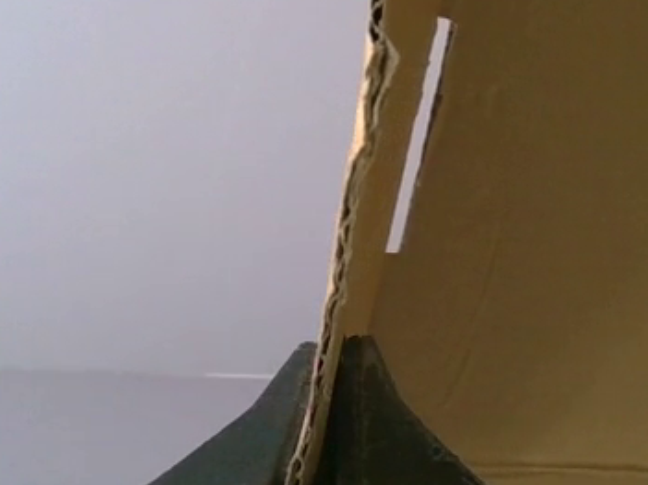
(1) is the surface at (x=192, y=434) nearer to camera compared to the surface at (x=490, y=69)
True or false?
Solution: False.
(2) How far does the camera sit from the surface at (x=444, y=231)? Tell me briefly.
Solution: About 7.6 inches.
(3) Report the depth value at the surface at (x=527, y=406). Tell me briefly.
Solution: It's roughly 8.3 inches from the lens.
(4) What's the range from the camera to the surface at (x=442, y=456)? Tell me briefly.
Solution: 3.5 inches or so.
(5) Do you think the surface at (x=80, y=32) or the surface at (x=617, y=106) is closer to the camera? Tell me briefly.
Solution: That would be the surface at (x=617, y=106).
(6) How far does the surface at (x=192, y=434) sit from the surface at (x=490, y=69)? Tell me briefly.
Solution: ~24.5 inches
